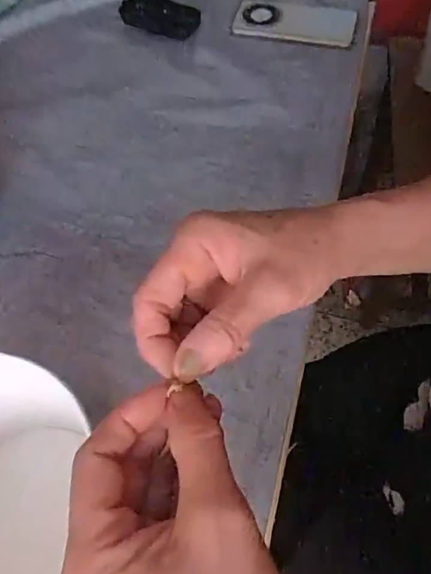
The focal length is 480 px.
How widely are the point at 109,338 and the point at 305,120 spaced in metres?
0.333

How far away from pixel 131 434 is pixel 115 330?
0.215 metres

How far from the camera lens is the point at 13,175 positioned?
0.510 m

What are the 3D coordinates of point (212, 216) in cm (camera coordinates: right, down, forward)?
(-0.2, -3.8, 25.0)

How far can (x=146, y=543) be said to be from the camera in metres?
0.194

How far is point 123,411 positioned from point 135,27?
1.794 ft

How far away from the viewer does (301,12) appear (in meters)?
0.611

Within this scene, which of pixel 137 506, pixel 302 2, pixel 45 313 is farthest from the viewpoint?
pixel 302 2

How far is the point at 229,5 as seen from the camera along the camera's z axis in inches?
24.04

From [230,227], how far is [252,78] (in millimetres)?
391

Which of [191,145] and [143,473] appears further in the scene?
[191,145]

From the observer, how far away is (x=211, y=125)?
1.768 ft

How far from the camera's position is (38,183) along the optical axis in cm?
51.0

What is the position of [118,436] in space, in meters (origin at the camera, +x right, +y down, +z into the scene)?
(-0.043, 0.067, 0.221)

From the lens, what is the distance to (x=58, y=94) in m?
0.562

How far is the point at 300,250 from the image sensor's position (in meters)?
0.245

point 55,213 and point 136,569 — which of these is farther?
point 55,213

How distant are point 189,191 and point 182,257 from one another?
0.882 ft

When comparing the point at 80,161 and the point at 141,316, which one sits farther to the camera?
the point at 80,161

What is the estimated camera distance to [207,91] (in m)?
0.555

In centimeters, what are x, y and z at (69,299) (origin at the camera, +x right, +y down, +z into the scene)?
(-13.5, 1.1, 44.7)

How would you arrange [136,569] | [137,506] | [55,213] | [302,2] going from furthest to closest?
[302,2] > [55,213] > [137,506] > [136,569]

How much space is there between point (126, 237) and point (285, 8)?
39.8cm
